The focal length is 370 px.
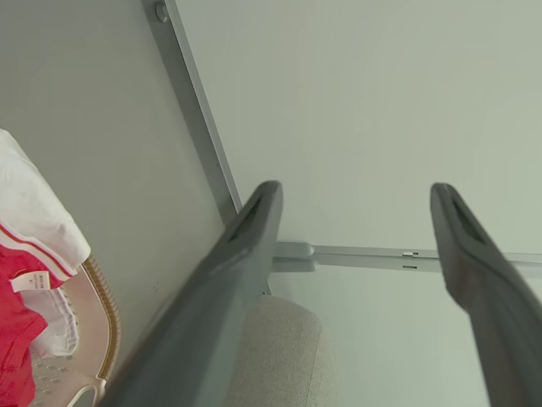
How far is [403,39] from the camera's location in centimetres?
56.9

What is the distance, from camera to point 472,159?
0.668 m

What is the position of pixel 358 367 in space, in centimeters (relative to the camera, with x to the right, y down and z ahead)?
(30.4, 56.7, 128.9)

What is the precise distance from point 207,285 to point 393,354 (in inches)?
50.14

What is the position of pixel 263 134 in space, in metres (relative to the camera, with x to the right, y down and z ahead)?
(-0.014, -0.144, 0.778)

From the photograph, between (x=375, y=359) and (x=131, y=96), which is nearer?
(x=131, y=96)

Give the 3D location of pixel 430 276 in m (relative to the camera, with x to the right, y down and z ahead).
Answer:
(0.408, 0.190, 0.909)

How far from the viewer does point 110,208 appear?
0.670 m

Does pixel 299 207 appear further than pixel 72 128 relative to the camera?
Yes

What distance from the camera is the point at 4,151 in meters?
0.344

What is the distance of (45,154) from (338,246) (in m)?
0.629

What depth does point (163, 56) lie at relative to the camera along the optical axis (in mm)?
757

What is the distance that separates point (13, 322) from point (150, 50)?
509 mm

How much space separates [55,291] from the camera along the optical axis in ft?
1.540

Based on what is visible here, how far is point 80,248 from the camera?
427mm

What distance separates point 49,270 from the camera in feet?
1.397

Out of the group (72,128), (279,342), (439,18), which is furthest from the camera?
(279,342)

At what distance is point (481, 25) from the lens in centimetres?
51.3

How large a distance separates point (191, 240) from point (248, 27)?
1.564 feet

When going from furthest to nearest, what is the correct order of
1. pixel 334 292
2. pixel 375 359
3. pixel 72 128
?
pixel 375 359 → pixel 334 292 → pixel 72 128

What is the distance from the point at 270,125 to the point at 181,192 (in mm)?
241

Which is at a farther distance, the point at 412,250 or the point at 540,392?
the point at 412,250

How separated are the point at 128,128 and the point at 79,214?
0.556ft
